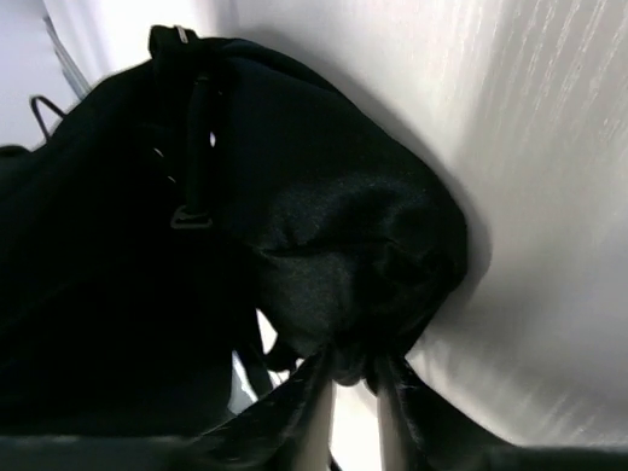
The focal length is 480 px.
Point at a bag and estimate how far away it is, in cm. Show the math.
Position in the image: (215, 186)
Opposite edges: (223, 39), (223, 400)
Apparent size = 400 - 39 = 361 px
Physical size ≈ 12.5 cm
Depth = focal length * physical size / apparent size = 480 * 12.5 / 361 = 16.6 cm
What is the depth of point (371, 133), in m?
0.113
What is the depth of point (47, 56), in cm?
68.2
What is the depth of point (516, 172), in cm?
9.0
